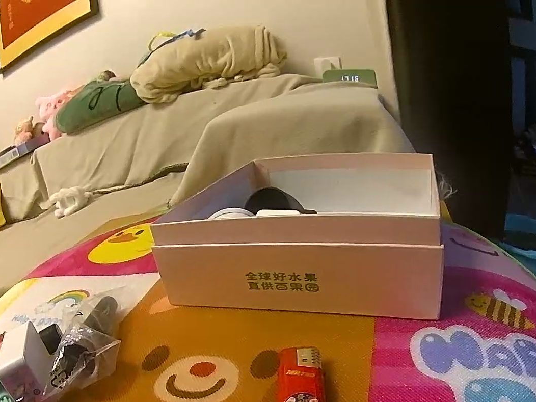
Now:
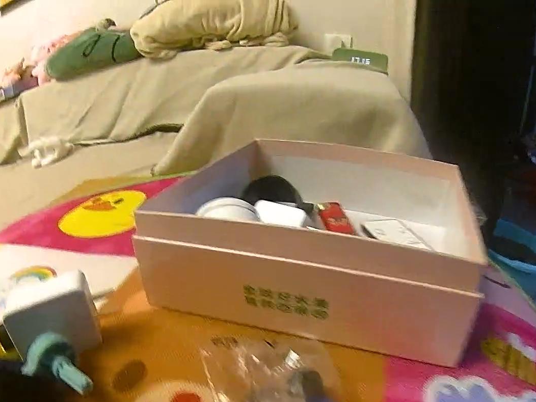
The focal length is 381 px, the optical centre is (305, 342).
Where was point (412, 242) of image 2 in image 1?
hidden
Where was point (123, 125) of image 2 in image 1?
[137, 170]
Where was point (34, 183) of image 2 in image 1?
[59, 230]
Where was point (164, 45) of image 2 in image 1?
[164, 89]
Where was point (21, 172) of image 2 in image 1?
[45, 223]
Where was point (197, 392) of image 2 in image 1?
[212, 362]
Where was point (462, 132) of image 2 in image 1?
[456, 131]
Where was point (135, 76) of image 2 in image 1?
[141, 122]
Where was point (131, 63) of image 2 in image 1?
[136, 110]
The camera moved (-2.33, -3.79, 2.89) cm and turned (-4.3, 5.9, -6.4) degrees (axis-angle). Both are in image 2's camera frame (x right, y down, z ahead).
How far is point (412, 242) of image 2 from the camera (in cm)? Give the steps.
Same point in image 1: hidden, so can't triangulate
Depth by eye ≈ 30.5 cm
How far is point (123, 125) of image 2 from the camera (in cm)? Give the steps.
Same point in image 1: (137, 170)
Lens distortion: too large to triangulate
Depth by eye ≈ 95.4 cm
